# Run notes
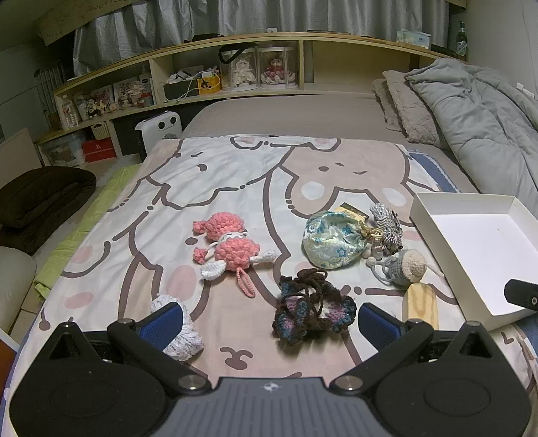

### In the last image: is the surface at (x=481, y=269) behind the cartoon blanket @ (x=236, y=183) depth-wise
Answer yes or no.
No

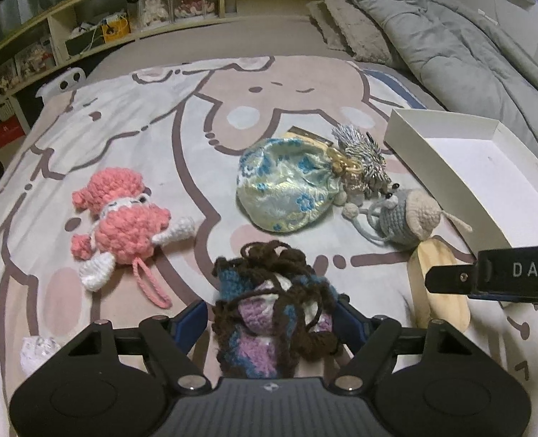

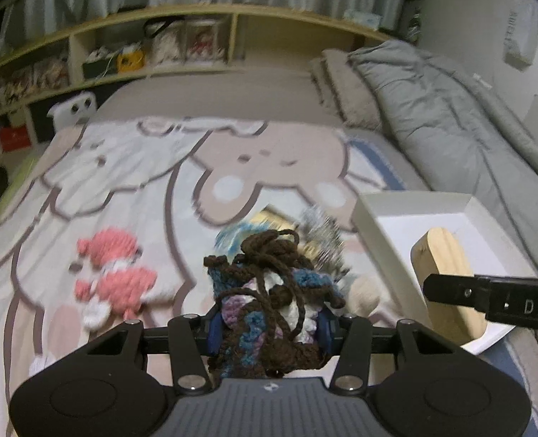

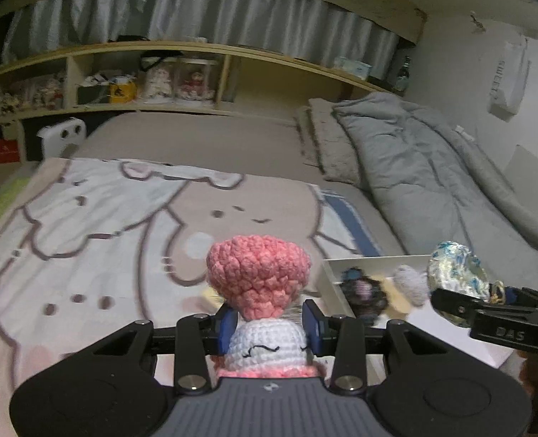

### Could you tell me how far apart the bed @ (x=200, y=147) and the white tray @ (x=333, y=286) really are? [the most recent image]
589mm

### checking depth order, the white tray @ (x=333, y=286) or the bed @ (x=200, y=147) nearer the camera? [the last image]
The white tray

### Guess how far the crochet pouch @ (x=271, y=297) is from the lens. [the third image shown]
122mm

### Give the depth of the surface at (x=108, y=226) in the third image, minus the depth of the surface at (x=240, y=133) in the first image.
-476mm

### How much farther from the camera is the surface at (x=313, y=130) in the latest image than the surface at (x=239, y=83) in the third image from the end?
559mm

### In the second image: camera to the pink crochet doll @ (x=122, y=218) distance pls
175mm

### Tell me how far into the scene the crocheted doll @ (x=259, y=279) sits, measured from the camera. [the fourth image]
123mm

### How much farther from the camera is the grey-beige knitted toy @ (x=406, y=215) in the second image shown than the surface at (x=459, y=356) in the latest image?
143mm

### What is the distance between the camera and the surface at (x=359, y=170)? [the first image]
586mm

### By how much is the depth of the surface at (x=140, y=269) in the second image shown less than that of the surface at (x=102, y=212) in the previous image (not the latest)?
144mm

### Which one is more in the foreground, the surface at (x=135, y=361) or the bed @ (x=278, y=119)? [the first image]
The surface at (x=135, y=361)

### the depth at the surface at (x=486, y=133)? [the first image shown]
569mm

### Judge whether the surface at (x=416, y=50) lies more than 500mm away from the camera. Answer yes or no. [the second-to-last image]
Yes

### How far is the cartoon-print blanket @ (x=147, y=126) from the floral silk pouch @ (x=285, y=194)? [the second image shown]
246mm

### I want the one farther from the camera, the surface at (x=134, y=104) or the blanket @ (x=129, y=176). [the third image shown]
The surface at (x=134, y=104)

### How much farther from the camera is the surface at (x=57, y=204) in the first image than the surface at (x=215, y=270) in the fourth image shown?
708mm

